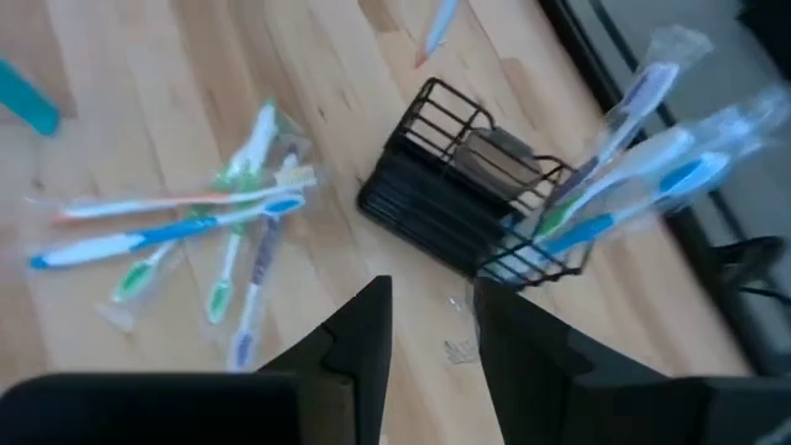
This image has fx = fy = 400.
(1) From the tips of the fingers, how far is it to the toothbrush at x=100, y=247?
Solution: ~0.271 metres
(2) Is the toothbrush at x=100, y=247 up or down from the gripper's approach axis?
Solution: down
